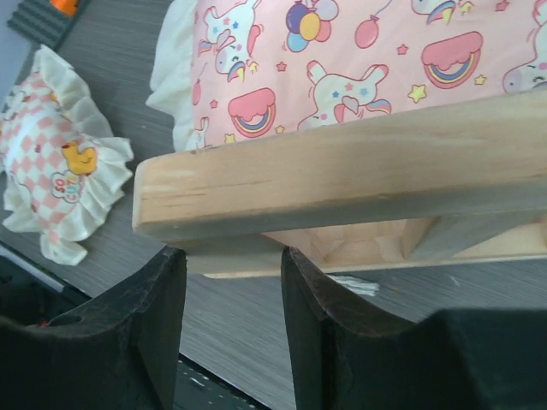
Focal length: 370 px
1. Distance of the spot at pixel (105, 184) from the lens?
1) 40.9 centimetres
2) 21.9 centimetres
1
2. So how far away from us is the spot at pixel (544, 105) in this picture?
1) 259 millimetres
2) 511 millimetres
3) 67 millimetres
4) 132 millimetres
3
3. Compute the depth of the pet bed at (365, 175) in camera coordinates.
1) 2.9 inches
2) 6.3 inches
1
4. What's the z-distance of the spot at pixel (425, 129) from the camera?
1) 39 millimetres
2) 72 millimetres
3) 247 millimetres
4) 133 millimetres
2
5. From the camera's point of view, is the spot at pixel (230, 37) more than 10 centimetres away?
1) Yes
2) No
1
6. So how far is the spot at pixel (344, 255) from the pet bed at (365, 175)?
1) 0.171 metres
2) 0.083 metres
1
